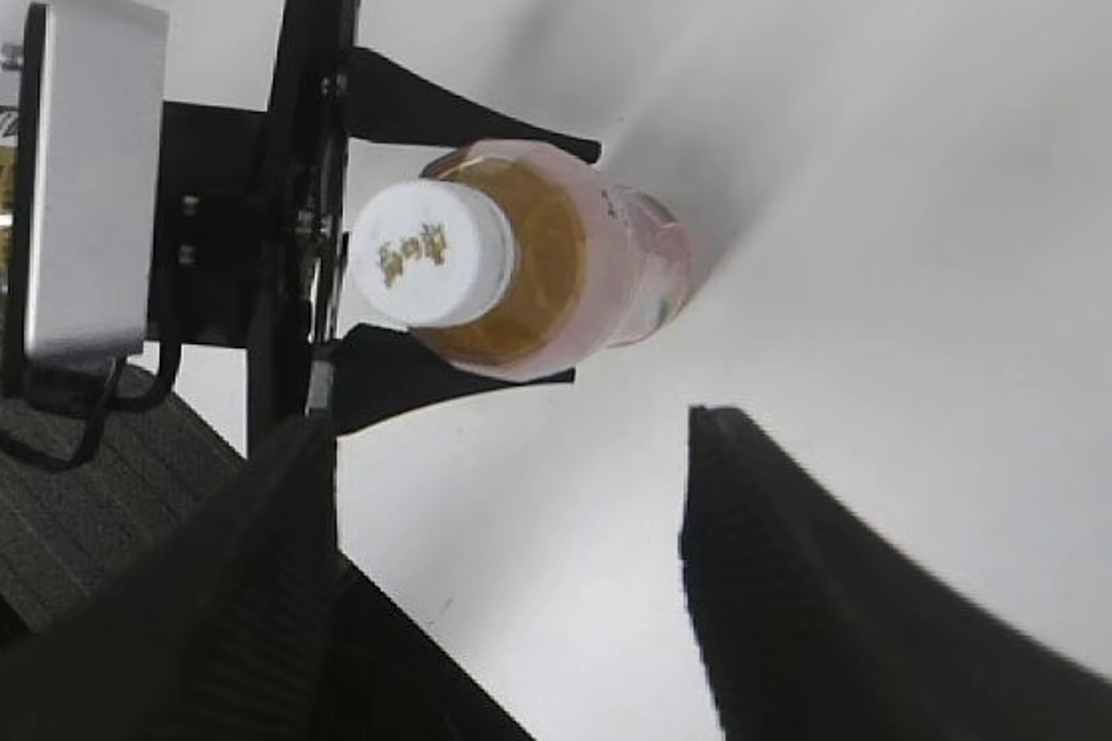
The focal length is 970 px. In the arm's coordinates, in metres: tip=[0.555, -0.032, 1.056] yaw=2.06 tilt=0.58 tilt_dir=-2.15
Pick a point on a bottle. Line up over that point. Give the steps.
Bottle: pixel (576, 263)
Where the gripper would land: (712, 392)
Offset right in the image ≈ -0.020 m
Offset up in the image ≈ 0.039 m
Image right, in the arm's axes = (cos(yaw), sin(yaw)) = (cos(2.06), sin(2.06)) = (-0.470, 0.883)
Image up, in the arm's axes = (-sin(yaw), cos(yaw)) = (-0.883, -0.470)
Move = offset right × image right + offset up × image up = -0.020 × (-0.470, 0.883) + 0.039 × (-0.883, -0.470) = (-0.025, -0.036) m
Target = tip + move = (0.555, -0.032) + (-0.025, -0.036) = (0.530, -0.068) m
Distance to move = √((-0.025)² + (-0.036)²) = 0.044 m
Already lined up (within 0.02 m)? 0.044 ≥ 0.02, so no
